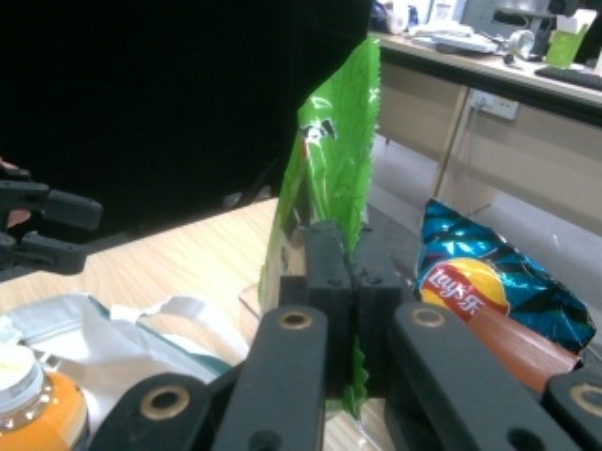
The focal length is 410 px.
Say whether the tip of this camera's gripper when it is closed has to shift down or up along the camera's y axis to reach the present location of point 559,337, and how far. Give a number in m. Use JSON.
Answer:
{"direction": "down", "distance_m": 0.060}

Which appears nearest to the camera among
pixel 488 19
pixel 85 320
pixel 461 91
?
pixel 85 320

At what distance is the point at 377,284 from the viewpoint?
0.077 metres

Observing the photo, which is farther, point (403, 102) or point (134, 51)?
point (403, 102)

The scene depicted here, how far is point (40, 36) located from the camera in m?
0.971

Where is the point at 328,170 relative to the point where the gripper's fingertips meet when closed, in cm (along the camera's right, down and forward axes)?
(0.0, -2.4, 1.2)

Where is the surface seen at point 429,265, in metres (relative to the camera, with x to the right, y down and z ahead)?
(0.098, 0.031, 0.313)

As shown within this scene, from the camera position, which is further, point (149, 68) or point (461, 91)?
point (461, 91)

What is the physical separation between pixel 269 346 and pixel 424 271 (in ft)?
0.891

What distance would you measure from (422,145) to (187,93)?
989mm

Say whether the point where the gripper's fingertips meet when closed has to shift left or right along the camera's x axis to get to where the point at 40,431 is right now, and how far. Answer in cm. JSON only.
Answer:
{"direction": "left", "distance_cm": 14.6}

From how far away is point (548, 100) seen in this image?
2.955 ft

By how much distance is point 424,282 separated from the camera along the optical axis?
31.0 cm

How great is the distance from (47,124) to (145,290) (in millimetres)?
807

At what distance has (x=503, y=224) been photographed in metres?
2.024

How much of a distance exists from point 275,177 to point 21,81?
911 millimetres

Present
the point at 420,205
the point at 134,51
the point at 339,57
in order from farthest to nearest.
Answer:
1. the point at 420,205
2. the point at 339,57
3. the point at 134,51

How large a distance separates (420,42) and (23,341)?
1727 mm

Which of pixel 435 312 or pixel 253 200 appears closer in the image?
pixel 435 312

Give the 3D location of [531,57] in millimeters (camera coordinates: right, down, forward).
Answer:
(938, -686, 1658)

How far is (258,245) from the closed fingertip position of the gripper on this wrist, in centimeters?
48.8

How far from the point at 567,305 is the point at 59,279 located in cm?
51.8

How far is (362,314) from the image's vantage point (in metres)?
0.077

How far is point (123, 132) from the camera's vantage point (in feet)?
3.960

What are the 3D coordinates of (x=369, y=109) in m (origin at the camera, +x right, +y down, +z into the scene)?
(0.016, -0.026, 0.093)

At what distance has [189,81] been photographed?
1286mm

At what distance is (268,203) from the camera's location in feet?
2.292
